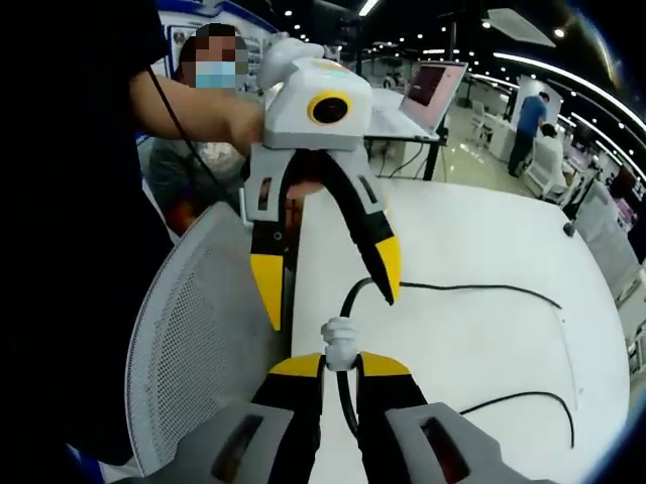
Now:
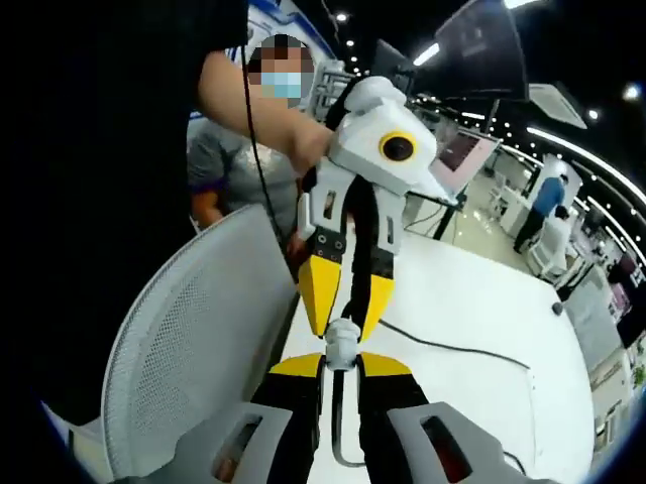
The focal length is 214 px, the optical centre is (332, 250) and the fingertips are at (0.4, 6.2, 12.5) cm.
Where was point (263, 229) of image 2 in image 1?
[234, 224]
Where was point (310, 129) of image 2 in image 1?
[243, 114]
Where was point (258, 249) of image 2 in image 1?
[235, 245]
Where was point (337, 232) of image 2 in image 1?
[275, 221]
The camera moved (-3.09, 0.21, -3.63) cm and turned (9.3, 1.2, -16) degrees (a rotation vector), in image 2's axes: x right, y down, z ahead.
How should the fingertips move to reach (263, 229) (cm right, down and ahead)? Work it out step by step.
Same point in image 1: (234, 224)
Lens distortion: too large to triangulate
Estimated depth ≈ 32.2 cm
Right of the camera ≈ -10.7 cm
Down from the camera ≈ -3.3 cm
Offset = (right, down, depth) - fingertips = (-10.7, -3.3, 32.2) - (0.4, 6.2, 12.5) = (-11.1, -9.5, 19.7) cm
Would the fingertips close on that exact spot? no
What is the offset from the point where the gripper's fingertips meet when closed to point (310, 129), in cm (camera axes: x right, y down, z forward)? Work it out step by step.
Same point in image 1: (243, 114)
Lens distortion: too large to triangulate
Estimated depth ≈ 20.6 cm
Right of the camera ≈ -2.4 cm
Down from the camera ≈ -13.2 cm
Offset = (right, down, depth) - fingertips = (-2.4, -13.2, 20.6) - (0.4, 6.2, 12.5) = (-2.8, -19.4, 8.1) cm
Would the fingertips close on that exact spot? no
